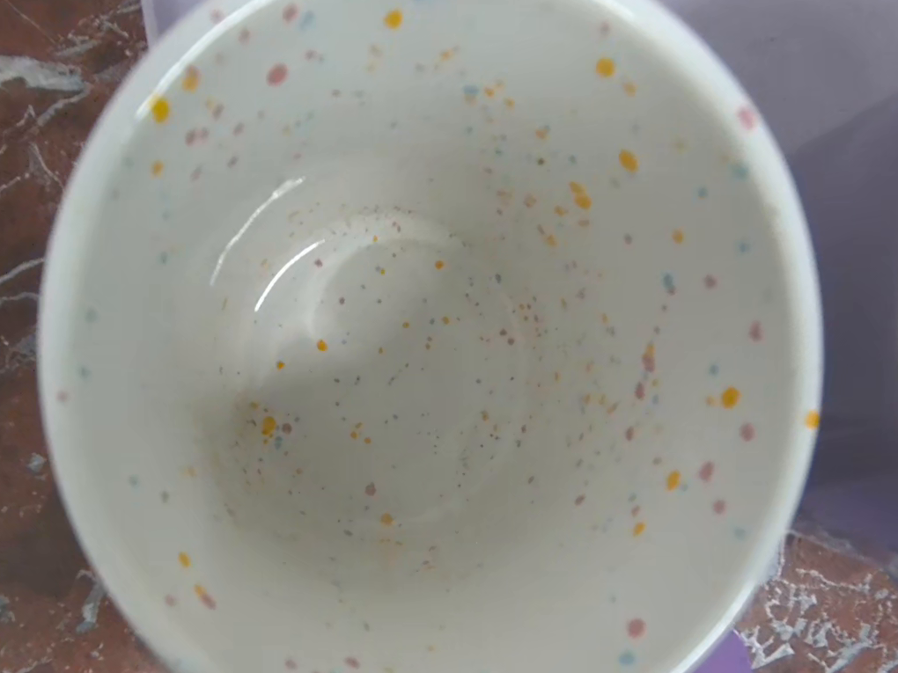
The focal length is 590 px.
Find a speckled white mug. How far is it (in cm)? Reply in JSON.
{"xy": [430, 302], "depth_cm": 15.2}
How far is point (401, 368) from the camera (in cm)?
15.4
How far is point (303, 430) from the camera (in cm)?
15.4
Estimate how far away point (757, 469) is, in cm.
7.3
